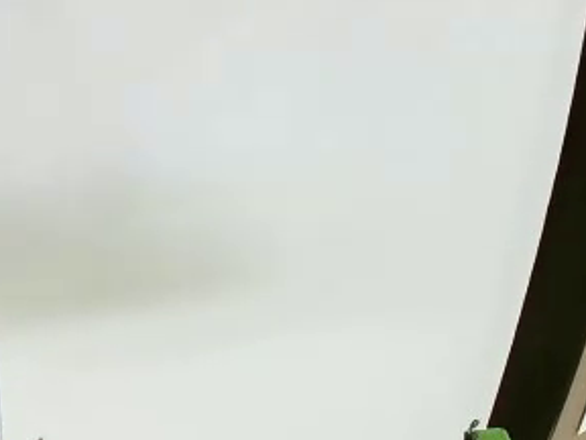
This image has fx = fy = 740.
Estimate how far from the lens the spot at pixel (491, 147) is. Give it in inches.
10.1 inches

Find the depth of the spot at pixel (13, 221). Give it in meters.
0.172 meters

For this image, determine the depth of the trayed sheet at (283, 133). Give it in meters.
0.206 meters

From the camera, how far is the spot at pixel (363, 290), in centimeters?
24.7 centimeters

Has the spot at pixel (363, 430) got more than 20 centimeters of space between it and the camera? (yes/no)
yes

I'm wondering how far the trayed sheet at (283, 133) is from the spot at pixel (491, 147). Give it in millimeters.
89 millimeters

